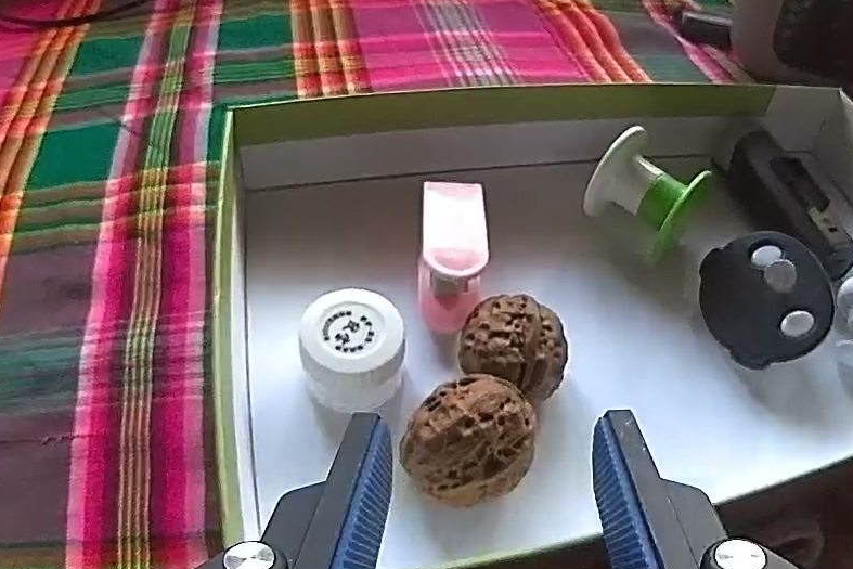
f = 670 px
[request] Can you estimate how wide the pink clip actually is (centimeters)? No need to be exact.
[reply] about 2 cm
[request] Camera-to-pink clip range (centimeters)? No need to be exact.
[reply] about 18 cm
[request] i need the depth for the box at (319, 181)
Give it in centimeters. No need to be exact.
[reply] about 22 cm
